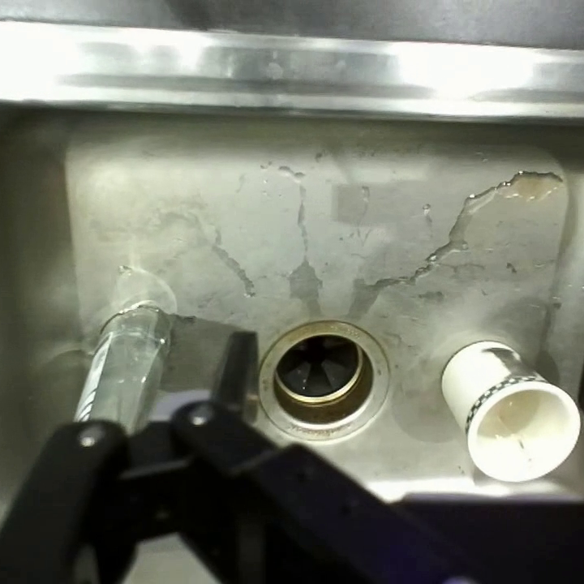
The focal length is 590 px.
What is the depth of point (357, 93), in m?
0.30
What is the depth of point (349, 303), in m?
0.49
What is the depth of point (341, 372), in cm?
55.5
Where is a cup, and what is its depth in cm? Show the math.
Pixel: (516, 414)
Opposite edges: (470, 455), (537, 373)
Size in the image = sqrt((537 - 470)^2 + (455 - 373)^2) = 106 px
Real size ≈ 7.9 cm
Depth = focal length * real size / size in the image = 590 * 7.9 / 106 = 44.0 cm
